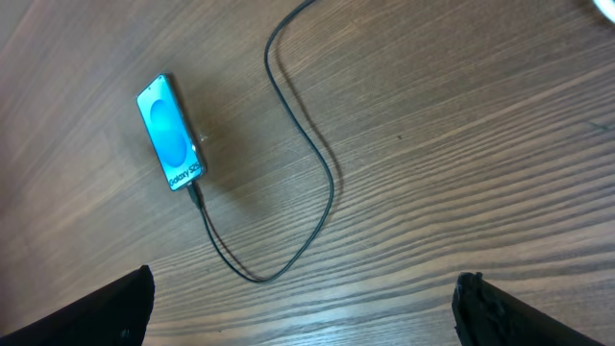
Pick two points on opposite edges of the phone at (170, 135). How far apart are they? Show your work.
Actual size ≈ 14.3 cm
Endpoints: (150, 84), (189, 182)
Apparent size = sqrt((189 - 150)^2 + (182 - 84)^2) = 105 px
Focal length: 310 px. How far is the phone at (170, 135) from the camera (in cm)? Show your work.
Depth = focal length * actual size / apparent size = 310 * 14.3 / 105 = 42.2 cm
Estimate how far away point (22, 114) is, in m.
0.60
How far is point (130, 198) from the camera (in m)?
0.47
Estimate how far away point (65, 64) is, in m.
0.52
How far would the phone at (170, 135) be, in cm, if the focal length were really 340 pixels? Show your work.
Depth = focal length * actual size / apparent size = 340 * 14.3 / 105 = 46.3 cm
